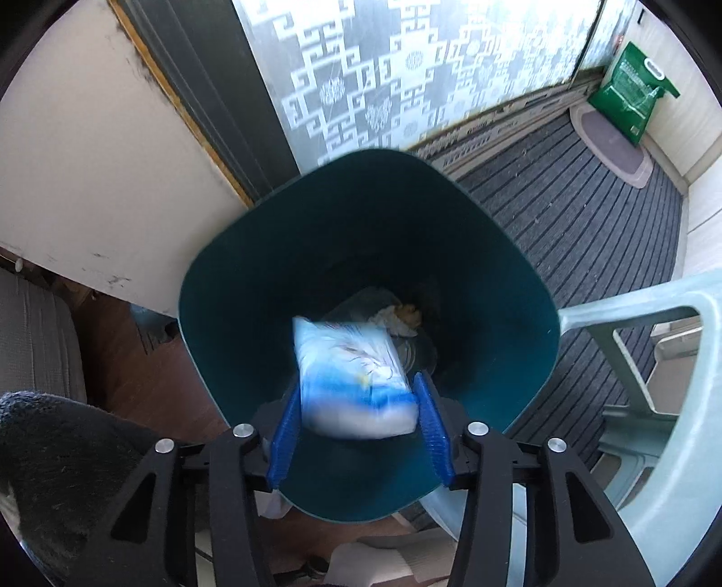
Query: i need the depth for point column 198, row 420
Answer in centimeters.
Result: 58.9cm or so.
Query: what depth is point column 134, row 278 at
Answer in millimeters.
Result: Point column 134, row 278 sits about 168mm away.
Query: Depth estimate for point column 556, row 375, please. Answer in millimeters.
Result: 401mm, roughly.
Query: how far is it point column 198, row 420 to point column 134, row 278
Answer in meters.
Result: Around 0.582m, point to point.
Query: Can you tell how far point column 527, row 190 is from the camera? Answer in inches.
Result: The depth is 19.3in.
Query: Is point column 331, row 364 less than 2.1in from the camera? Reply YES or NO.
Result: NO
